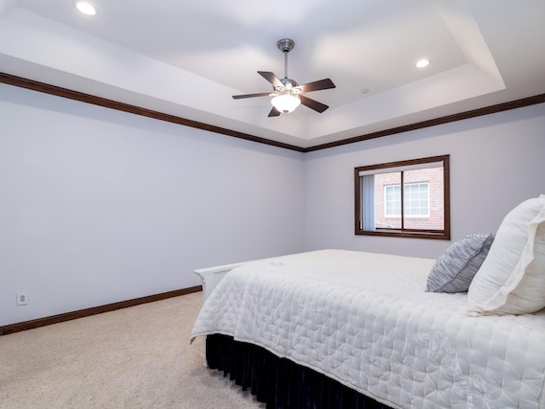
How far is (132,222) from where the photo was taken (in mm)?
3632

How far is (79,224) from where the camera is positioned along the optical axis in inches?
129

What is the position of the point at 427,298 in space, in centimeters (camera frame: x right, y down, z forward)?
(74, 45, 135)

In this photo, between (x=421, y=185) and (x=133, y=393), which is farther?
(x=421, y=185)

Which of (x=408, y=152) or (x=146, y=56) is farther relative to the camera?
(x=408, y=152)

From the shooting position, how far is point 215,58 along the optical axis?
320 cm

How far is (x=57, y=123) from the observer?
125 inches

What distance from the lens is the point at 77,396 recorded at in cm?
184

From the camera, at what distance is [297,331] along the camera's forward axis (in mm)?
1567

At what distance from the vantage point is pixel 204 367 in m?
2.12

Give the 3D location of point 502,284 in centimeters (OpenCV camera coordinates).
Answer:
(88, 30, 107)

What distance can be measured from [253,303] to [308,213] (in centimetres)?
389

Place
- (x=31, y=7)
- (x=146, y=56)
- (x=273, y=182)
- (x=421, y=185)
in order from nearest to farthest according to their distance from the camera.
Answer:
(x=31, y=7), (x=146, y=56), (x=273, y=182), (x=421, y=185)

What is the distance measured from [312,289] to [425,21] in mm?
2515

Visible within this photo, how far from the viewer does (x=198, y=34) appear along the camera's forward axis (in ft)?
9.10

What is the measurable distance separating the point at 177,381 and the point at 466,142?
410 cm

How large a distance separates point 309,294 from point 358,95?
3.38m

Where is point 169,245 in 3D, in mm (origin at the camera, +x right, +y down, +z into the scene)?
(-1363, 547, 3919)

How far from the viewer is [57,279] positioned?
314 centimetres

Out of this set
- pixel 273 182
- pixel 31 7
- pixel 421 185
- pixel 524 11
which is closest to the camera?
pixel 524 11

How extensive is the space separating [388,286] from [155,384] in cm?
161

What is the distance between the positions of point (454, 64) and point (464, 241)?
8.92 ft

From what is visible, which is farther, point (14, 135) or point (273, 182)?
point (273, 182)
